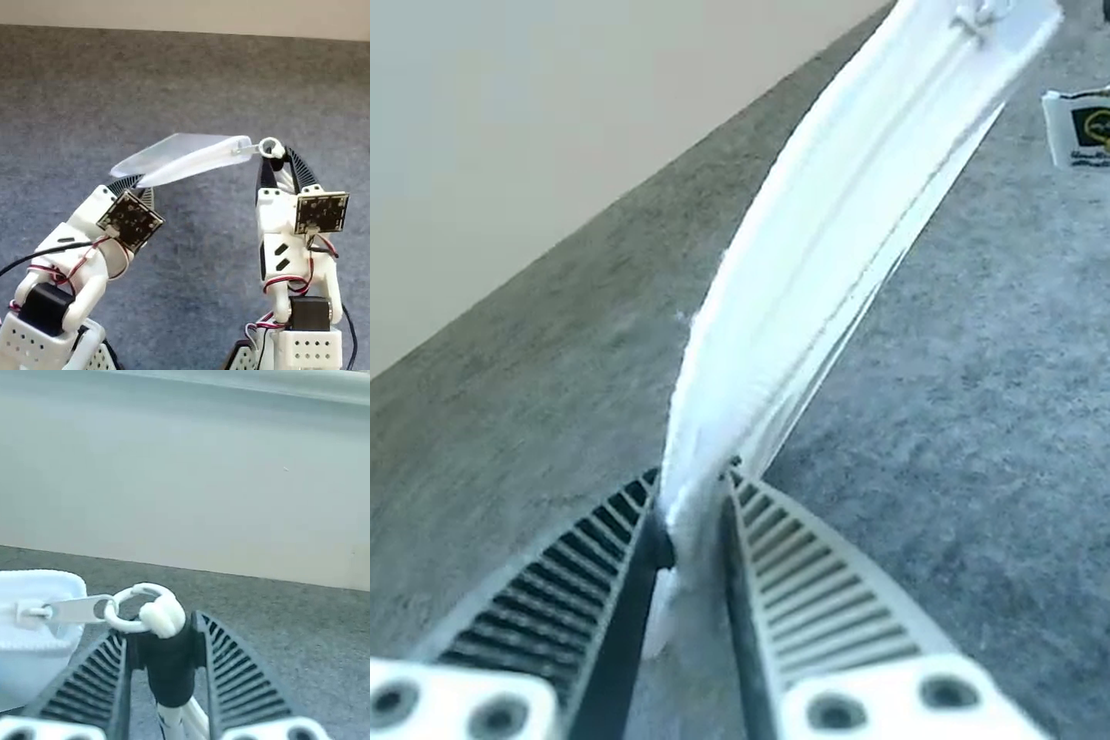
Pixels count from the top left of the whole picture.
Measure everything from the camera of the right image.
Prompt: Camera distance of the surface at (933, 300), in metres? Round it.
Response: It's 0.33 metres away.

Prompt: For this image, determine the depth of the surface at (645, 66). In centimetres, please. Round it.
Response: About 45 centimetres from the camera.

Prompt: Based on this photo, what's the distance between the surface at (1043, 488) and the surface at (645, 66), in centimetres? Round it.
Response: The distance is about 35 centimetres.

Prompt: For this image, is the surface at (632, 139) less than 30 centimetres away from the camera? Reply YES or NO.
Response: NO.

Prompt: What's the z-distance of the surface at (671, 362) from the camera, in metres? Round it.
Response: Around 0.37 metres.

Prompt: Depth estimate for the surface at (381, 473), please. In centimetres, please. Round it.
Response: The depth is 39 centimetres.

